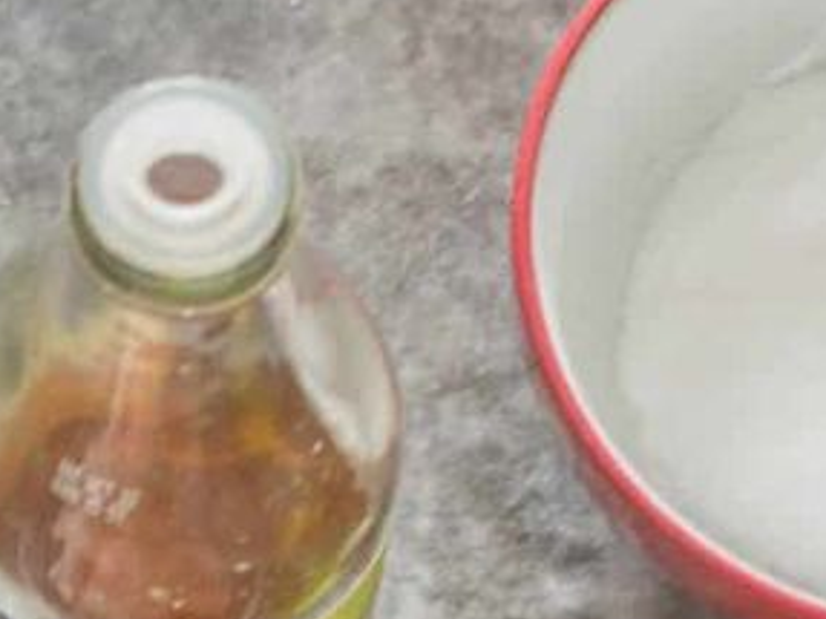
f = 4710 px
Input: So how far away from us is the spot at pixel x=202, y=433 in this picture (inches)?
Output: 29.4 inches
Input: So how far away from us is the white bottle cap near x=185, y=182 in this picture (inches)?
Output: 27.6 inches
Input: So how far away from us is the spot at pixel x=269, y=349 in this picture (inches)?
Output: 29.1 inches
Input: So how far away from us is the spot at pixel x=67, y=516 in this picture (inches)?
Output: 30.0 inches
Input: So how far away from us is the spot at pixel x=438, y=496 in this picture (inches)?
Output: 33.8 inches
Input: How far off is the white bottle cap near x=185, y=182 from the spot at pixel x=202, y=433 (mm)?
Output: 55 millimeters
